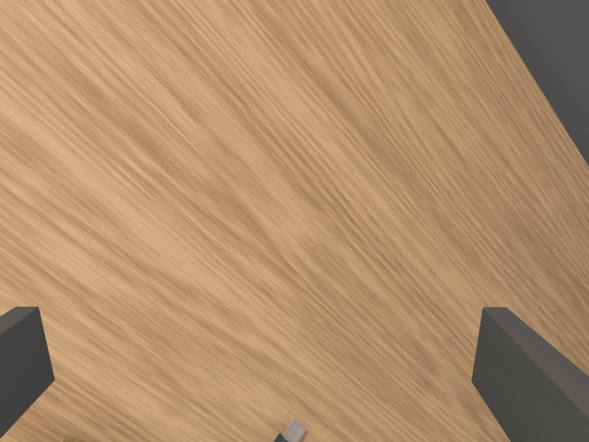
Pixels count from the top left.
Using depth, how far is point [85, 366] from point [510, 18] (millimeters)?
Just about 548 millimetres.
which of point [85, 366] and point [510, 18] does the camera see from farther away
That's point [510, 18].
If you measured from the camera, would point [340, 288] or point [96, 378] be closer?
Point [96, 378], it seems.
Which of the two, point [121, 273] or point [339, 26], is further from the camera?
Point [339, 26] is farther.
